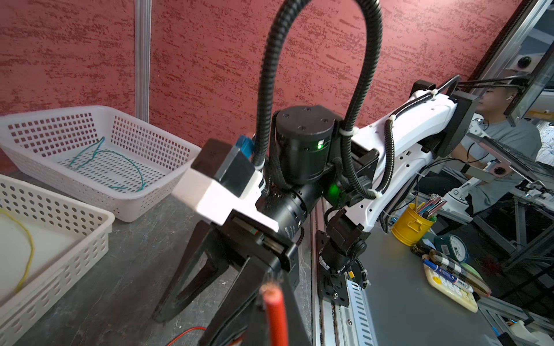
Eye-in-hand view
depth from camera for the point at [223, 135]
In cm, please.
75.8 centimeters
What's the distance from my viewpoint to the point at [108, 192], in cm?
33.7 centimeters
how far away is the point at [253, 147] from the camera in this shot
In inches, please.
5.8 inches
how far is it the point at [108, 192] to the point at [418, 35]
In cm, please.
82.3 centimeters
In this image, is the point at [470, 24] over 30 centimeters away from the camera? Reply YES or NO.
YES
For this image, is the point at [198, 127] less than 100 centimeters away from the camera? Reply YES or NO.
YES
